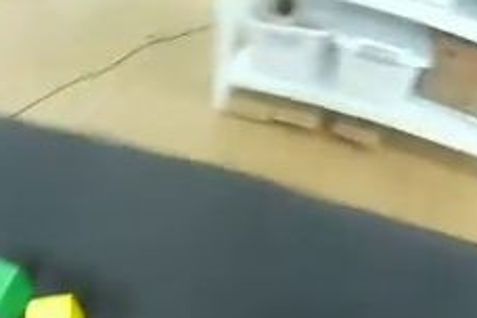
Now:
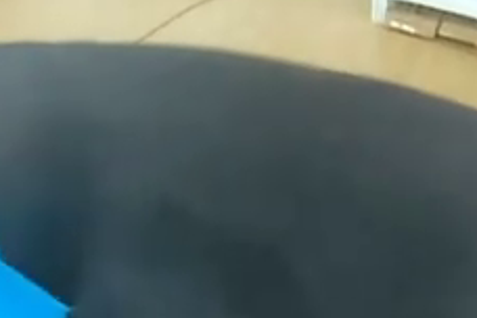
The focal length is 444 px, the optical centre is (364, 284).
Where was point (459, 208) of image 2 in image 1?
[85, 199]
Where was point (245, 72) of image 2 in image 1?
[15, 132]
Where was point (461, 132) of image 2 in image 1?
[105, 160]
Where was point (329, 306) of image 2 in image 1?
[8, 247]
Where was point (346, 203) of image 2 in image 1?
[32, 199]
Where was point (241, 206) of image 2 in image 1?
out of view
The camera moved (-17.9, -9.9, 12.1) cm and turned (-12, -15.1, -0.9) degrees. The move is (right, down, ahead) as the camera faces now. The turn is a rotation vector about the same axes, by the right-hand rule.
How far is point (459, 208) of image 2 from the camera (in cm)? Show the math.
Match in image 1: (85, 199)
Lens distortion: too large to triangulate
Depth ≈ 19.7 cm
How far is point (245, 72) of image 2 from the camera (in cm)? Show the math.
Match in image 1: (15, 132)
Lens distortion: too large to triangulate
Depth ≈ 22.6 cm
